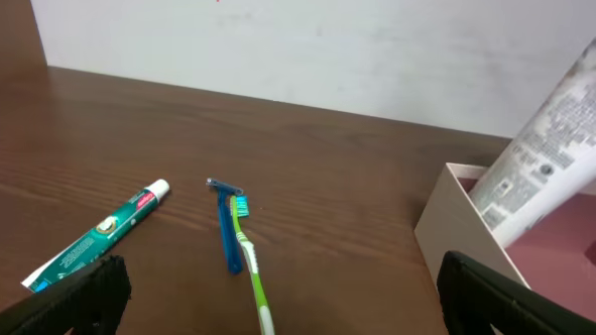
Input: How should I move, left or right, to get my gripper in line with the green toothbrush at (238, 200)? Answer in a sentence.
Output: It's left for the green toothbrush at (238, 200).
Input: How much space is there between your fingertips and the toothpaste tube at (93, 244) in cm? Answer in a sentence.
Output: That's about 24.8 cm.
Input: How far do I shift left or right to line up with the white cap at (159, 187) in cm? Tell me briefly.
Output: Roughly 12.2 cm left for the white cap at (159, 187).
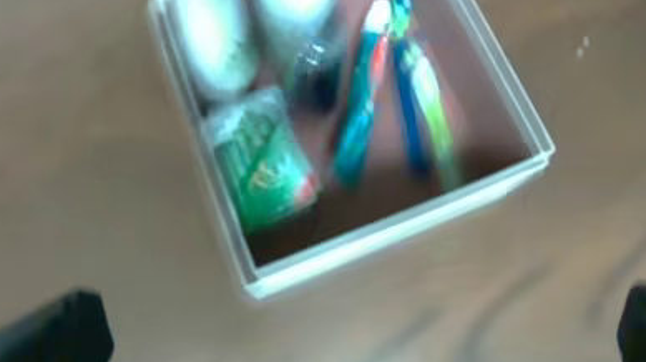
Input: How should I move, left or right, to get my gripper in line with the green packet at (259, 156)? Answer in a sentence.
Output: It's left for the green packet at (259, 156).
